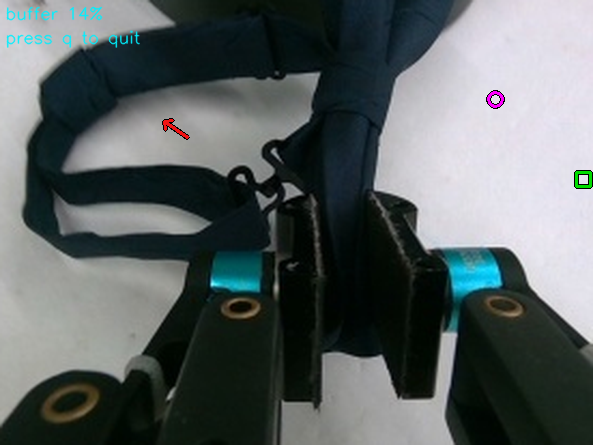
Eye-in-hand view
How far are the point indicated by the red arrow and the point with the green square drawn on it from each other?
0.138 metres.
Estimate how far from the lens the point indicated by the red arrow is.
0.150 metres.
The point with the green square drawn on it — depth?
0.153 metres.
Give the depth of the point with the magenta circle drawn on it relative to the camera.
0.164 metres.
